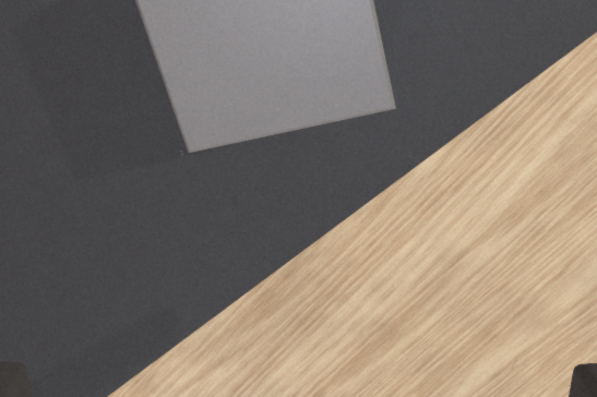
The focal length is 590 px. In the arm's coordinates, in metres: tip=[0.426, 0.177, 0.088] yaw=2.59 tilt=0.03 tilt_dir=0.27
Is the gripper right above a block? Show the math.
Block: at (261, 15)
Spot straight below the gripper: (324, 154)
Offset right in the picture: about -0.014 m
Offset up in the picture: about 0.062 m
Picture right, in the arm's axes = (cos(yaw), sin(yaw)) = (cos(2.59), sin(2.59)) = (-0.852, 0.524)
Picture up, in the arm's axes = (-sin(yaw), cos(yaw)) = (-0.524, -0.852)
Move = offset right * picture right + offset up * picture up = -0.014 * (-0.852, 0.524) + 0.062 * (-0.524, -0.852) = (-0.021, -0.060) m
Target = tip + move = (0.426, 0.177) + (-0.021, -0.060) = (0.405, 0.117) m
Length of the move = sqrt((-0.021)^2 + (-0.060)^2) = 0.064 m
Lined up (within 0.02 m)? 0.064 >= 0.02, so no
